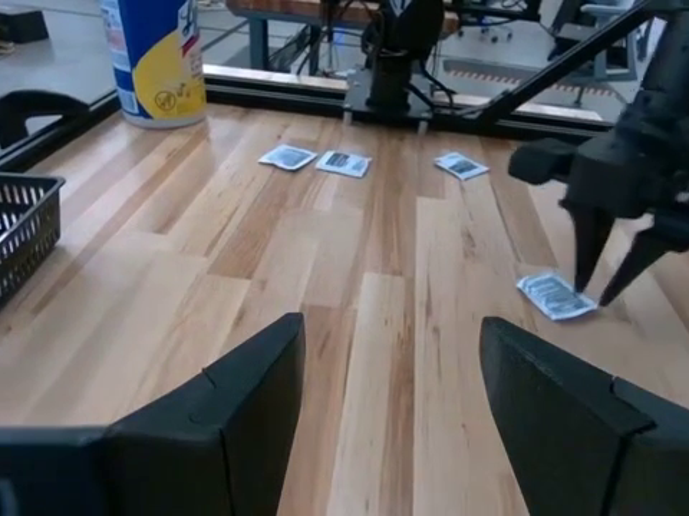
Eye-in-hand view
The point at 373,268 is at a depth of 40 centimeters.
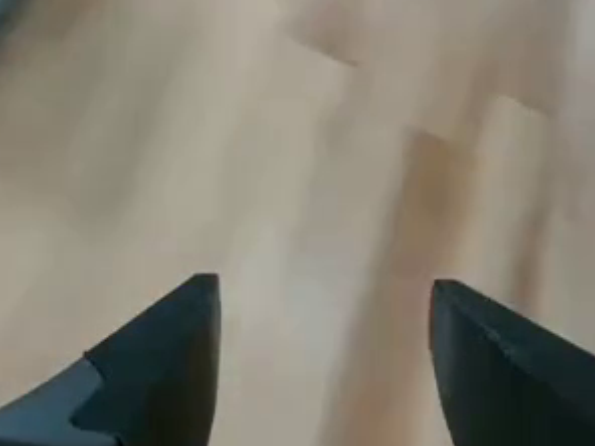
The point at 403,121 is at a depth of 35 centimeters.
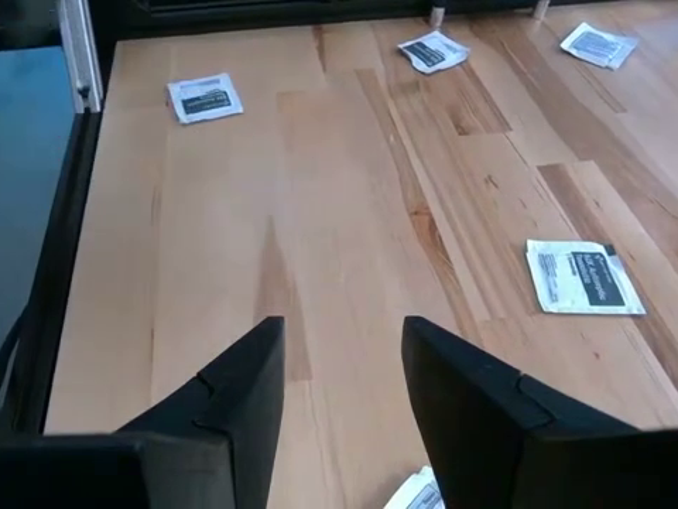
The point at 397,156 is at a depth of 33 centimeters.
